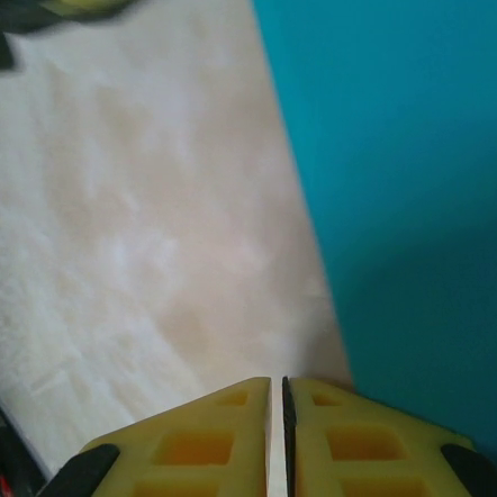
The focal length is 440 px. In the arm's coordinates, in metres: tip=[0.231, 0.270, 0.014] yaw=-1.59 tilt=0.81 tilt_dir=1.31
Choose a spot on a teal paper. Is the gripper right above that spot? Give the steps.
Teal paper: at (459, 182)
Going straight down, the gripper lands at: (298, 388)
Gap right in the image ≈ 0.030 m
Gap up in the image ≈ 0.049 m
Image right, in the arm's axes = (cos(yaw), sin(yaw)) = (cos(-1.59), sin(-1.59)) = (-0.019, -1.000)
Image up, in the arm's axes = (-sin(yaw), cos(yaw)) = (1.000, -0.019)
Move = gap right · image right + gap up · image up = 0.030 · (-0.019, -1.000) + 0.049 · (1.000, -0.019) = (0.048, -0.031) m
Target = tip + move = (0.231, 0.270) + (0.048, -0.031) = (0.279, 0.239) m
Distance to move = √(0.048² + (-0.031)²) = 0.057 m
Lined up (within 0.02 m)? 0.057 ≥ 0.02, so no
